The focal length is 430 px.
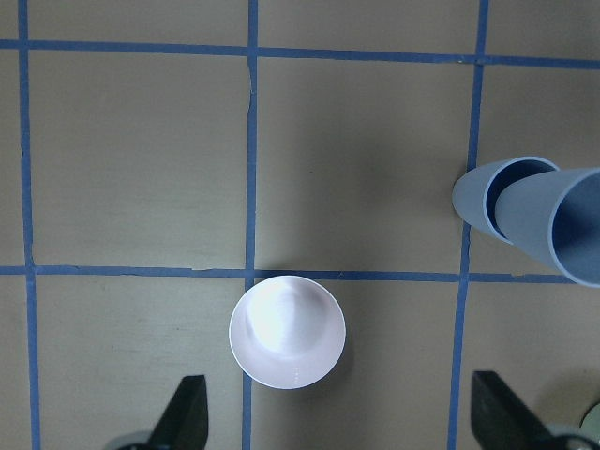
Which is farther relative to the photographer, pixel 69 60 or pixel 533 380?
pixel 533 380

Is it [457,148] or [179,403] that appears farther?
[457,148]

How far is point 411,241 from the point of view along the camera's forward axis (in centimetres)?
48.2

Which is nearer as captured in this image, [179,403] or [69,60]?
[179,403]

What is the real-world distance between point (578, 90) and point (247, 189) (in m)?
0.376

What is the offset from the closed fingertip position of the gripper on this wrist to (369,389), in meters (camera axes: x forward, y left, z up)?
(0.338, -0.065, -0.129)

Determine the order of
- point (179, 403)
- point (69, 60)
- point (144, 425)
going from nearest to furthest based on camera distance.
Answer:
point (179, 403) → point (69, 60) → point (144, 425)

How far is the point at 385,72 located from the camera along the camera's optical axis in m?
0.464

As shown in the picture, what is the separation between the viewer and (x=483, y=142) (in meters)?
0.474

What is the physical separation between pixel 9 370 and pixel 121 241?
0.196m

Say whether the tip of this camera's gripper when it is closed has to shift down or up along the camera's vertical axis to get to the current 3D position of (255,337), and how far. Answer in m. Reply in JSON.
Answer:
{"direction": "down", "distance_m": 0.066}

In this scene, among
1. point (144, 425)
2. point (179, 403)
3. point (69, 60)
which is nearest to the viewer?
point (179, 403)

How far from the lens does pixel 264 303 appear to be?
0.482 meters

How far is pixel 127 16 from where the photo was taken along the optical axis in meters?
0.451

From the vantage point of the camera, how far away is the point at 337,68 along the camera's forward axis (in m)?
0.462

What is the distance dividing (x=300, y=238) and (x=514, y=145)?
0.836 ft

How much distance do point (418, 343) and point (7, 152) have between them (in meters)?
0.495

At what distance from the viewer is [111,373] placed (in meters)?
0.489

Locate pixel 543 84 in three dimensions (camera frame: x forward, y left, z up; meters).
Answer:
(0.469, -0.261, 0.154)

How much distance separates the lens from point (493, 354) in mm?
498

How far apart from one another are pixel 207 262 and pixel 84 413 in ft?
0.740

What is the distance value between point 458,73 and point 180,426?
1.503 feet

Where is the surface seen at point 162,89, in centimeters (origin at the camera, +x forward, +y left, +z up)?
(45.9, 14.8, 14.5)

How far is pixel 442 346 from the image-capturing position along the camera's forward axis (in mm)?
495

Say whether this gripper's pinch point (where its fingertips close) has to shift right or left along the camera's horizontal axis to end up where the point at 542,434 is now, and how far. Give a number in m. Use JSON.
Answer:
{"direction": "right", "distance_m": 0.049}

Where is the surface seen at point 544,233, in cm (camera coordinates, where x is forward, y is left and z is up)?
(30.6, -17.0, -0.5)

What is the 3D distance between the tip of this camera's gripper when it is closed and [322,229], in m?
0.323
